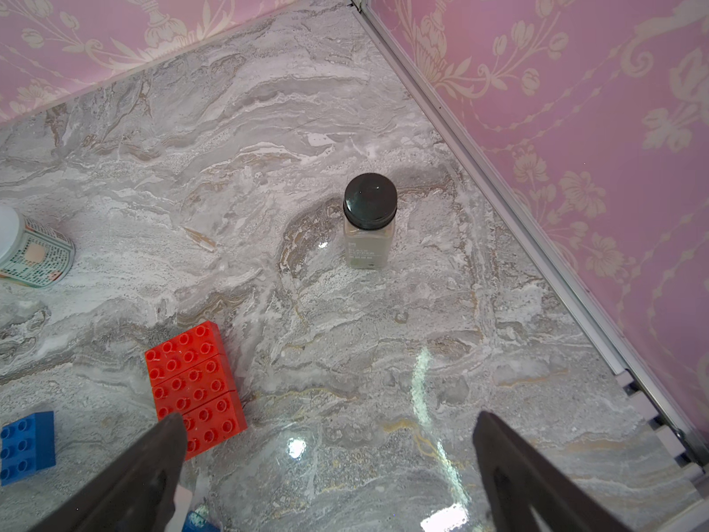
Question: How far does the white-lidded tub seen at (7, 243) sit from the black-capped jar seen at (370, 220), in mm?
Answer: 350 millimetres

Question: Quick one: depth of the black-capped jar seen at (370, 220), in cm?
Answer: 23.0 centimetres

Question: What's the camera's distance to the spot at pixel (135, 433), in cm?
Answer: 27.3 centimetres

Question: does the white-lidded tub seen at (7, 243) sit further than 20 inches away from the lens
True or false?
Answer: false

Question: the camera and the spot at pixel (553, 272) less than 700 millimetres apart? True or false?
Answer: true

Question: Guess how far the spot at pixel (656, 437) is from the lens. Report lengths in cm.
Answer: 28.4 centimetres

